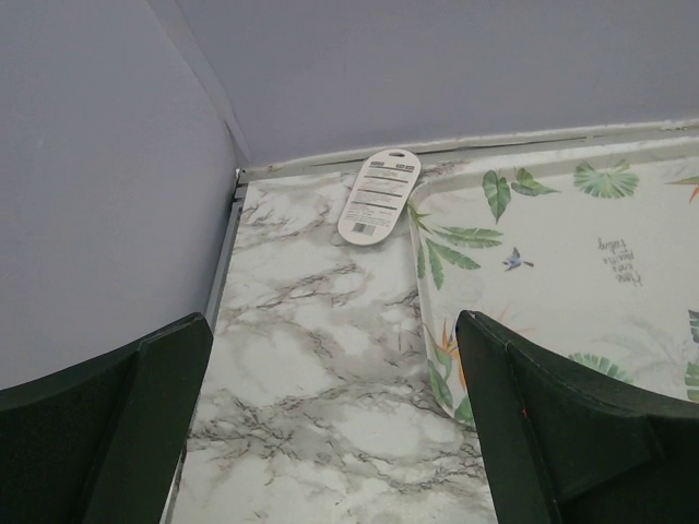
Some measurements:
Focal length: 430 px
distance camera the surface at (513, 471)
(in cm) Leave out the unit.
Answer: 10.1
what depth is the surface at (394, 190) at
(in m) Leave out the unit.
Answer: 0.543
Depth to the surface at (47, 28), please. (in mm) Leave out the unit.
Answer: 325
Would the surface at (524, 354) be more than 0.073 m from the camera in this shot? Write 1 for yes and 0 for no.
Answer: 1
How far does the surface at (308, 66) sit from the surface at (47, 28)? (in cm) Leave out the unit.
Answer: 28.0
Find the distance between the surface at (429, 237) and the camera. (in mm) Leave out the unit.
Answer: 509
